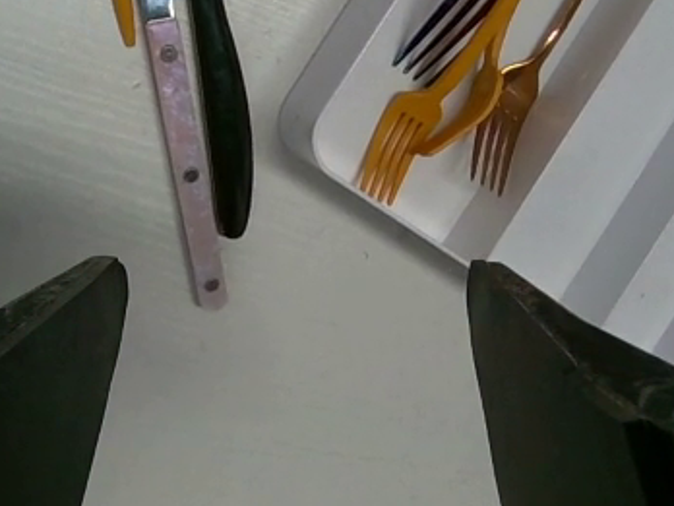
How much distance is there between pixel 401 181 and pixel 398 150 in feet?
0.04

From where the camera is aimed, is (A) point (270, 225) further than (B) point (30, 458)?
Yes

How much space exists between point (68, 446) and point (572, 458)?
7.7 cm

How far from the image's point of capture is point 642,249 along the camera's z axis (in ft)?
1.20

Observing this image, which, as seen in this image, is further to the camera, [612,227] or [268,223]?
[612,227]

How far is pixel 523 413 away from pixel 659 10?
307mm

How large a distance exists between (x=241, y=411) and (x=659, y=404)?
0.27 m

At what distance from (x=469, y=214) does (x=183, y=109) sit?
0.457 feet

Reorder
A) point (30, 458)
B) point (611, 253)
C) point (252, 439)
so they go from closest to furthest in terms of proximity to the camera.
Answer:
point (30, 458) < point (252, 439) < point (611, 253)

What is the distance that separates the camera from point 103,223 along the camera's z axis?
11.19 inches

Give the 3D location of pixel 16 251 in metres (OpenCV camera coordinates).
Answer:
(-0.117, -0.001, 0.274)

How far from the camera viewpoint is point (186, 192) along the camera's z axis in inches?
11.31

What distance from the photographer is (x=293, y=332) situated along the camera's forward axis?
334mm

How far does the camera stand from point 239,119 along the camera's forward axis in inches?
11.23

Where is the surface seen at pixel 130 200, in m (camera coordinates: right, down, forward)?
(-0.078, -0.020, 0.285)

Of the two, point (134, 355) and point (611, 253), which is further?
point (611, 253)

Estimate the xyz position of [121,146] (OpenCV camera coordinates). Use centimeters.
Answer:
(-8.0, -3.9, 27.7)

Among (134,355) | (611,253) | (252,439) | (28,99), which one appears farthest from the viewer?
(611,253)

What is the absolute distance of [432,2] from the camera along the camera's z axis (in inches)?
12.04

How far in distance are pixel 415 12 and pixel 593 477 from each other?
252 mm

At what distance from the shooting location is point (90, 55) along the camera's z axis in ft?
0.86

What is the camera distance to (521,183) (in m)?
0.33

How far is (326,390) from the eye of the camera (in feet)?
1.15
